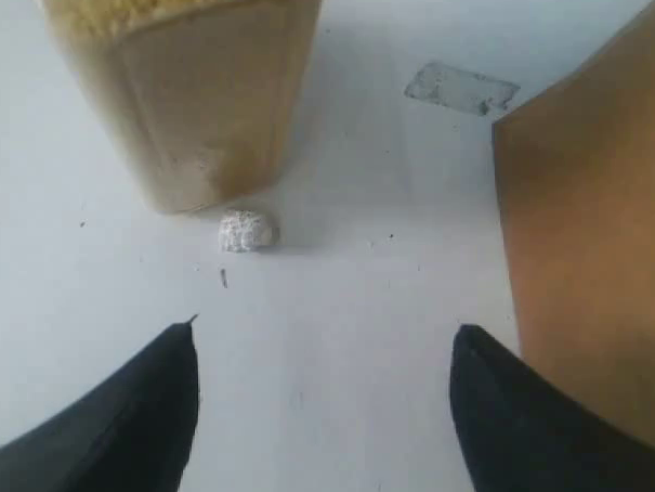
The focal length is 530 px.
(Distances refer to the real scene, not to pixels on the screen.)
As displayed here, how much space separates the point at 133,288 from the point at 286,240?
0.06 meters

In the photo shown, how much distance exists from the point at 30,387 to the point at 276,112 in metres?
0.13

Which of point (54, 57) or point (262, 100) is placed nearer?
point (262, 100)

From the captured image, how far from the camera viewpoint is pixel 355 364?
206 millimetres

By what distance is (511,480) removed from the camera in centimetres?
9.0

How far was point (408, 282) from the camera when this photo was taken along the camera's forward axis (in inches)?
8.56

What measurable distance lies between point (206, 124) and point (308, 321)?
0.10 m

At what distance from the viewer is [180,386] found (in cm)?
10.4

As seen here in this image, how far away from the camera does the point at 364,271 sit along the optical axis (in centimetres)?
21.5

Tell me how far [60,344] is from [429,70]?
187 mm

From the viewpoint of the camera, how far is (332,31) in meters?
0.24

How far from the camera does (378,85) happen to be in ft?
0.77

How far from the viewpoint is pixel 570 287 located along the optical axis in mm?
182

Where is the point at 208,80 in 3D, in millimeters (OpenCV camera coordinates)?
(-26, -36, 115)

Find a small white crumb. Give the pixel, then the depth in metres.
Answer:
[244,230], 0.204 metres

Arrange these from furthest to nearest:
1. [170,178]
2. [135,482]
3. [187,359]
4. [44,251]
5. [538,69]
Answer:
[538,69] > [44,251] > [170,178] > [187,359] > [135,482]

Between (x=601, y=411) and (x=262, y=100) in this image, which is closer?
(x=262, y=100)

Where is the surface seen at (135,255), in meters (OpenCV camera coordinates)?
(-0.071, 0.003, 0.199)
